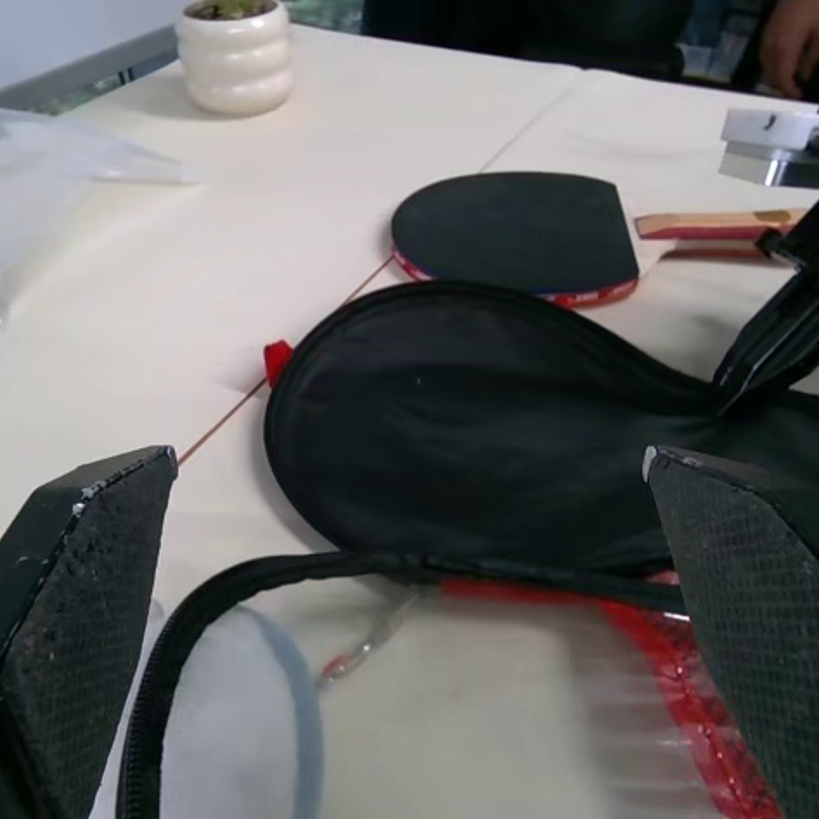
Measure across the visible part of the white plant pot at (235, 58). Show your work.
Actual size ≈ 9.3 cm
Edge pixels: (179, 58), (291, 58)
Apparent size = 291 - 179 = 112 px
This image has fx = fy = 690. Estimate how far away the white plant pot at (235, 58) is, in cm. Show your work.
Depth = focal length * actual size / apparent size = 690 * 9.3 / 112 = 57.3 cm
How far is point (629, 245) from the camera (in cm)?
39.9
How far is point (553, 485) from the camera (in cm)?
27.0
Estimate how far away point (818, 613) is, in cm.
6.4
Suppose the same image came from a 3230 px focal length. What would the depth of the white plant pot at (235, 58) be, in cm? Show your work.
Depth = focal length * actual size / apparent size = 3230 * 9.3 / 112 = 268.2 cm
